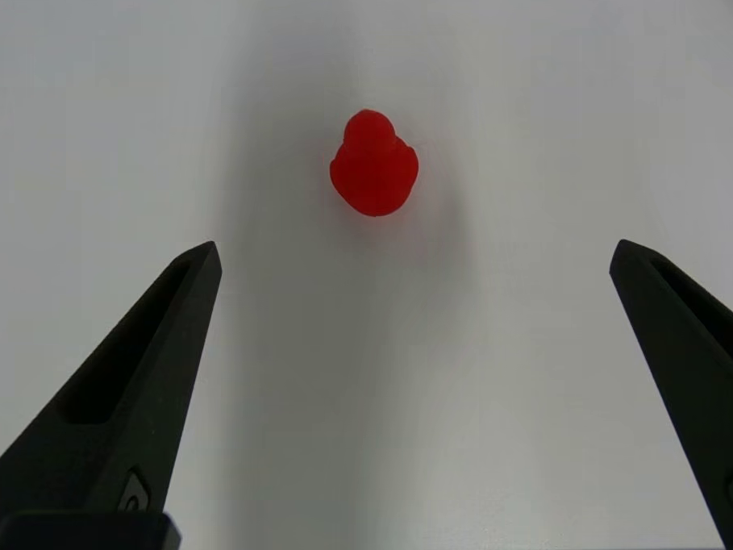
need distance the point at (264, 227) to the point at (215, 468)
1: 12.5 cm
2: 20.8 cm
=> 1
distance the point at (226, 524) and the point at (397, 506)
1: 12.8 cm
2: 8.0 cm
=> 2
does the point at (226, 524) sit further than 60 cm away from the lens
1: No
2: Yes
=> 1
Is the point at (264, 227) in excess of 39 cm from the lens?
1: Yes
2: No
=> 2
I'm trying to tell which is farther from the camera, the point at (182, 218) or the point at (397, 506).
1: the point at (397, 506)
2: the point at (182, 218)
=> 2
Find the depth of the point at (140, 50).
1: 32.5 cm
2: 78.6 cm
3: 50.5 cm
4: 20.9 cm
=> 1
